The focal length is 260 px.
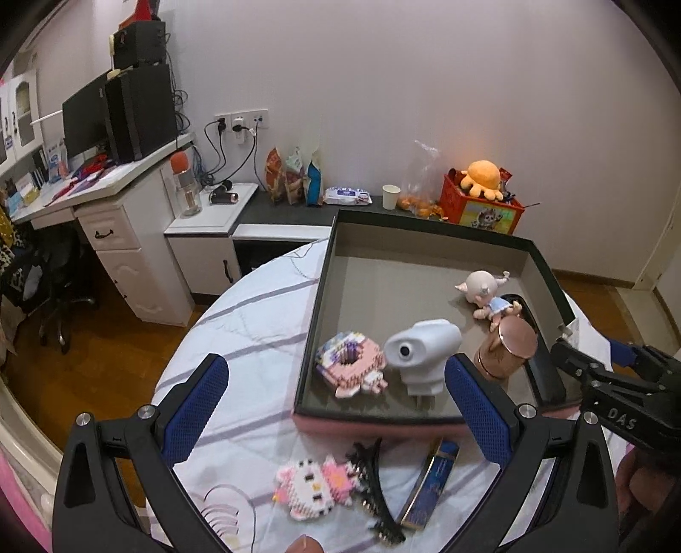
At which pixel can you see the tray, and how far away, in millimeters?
(424, 225), 306 millimeters

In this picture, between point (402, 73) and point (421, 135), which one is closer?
point (402, 73)

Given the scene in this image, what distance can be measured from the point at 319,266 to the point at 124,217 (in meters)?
0.766

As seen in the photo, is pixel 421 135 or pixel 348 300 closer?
pixel 348 300

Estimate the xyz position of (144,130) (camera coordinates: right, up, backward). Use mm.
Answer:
(-703, 556, -661)

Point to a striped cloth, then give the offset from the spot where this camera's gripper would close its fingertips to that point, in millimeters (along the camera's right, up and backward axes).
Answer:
[256,315], offset (-81, -2, -134)

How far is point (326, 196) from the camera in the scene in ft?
3.463

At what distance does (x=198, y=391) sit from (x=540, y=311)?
0.363 metres

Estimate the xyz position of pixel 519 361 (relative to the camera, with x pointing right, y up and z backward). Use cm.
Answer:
(16.0, -7.0, -17.6)

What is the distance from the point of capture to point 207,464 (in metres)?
0.152

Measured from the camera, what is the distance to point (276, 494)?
13.4cm

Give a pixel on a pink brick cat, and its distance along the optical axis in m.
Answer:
(313, 485), 0.136 m

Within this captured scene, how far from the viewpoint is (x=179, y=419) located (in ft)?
0.209

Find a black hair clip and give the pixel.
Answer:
(375, 489)

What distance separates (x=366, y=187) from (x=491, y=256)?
0.896 metres

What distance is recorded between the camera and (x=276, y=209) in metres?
1.029

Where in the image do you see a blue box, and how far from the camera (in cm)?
(432, 481), 14.3 cm

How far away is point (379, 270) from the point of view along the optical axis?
0.316 m

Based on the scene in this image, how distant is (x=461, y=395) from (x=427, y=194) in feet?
3.582

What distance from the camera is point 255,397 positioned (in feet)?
0.659

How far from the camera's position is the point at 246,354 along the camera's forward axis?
0.230 m

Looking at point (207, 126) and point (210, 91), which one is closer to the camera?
point (210, 91)

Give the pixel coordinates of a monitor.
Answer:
(85, 123)
